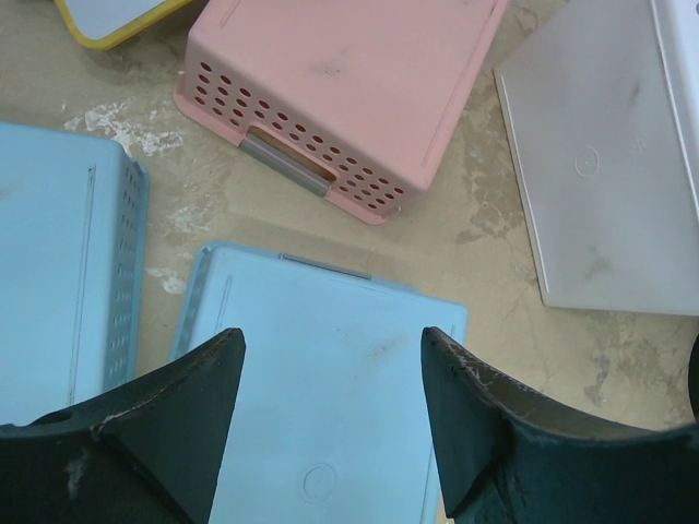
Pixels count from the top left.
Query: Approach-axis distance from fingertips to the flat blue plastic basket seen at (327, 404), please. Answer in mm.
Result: 37
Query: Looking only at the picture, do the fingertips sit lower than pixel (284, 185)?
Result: yes
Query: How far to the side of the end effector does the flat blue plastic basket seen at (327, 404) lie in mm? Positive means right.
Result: -10
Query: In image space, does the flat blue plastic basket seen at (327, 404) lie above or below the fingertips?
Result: below
